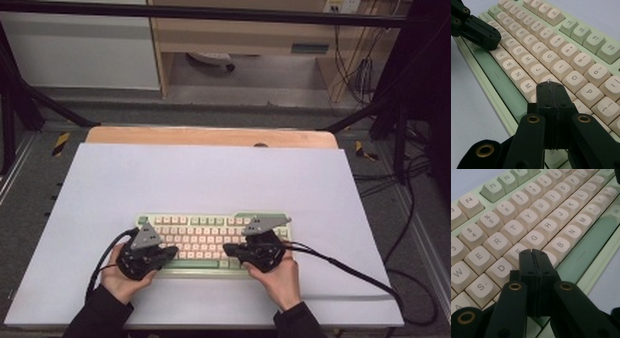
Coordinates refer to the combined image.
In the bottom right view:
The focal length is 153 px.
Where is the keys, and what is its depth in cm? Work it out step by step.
Position in the image: (471, 235)
Edges: (465, 228), (480, 244)
Span in pixels = sqrt((480 - 465)**2 + (244 - 228)**2) = 22 px
Physical span ~ 1.8 cm
Depth = focal length * physical span / span in pixels = 153 * 1.8 / 22 = 12.5 cm
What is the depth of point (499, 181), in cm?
15.1
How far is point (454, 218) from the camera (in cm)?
12.5
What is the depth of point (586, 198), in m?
0.15
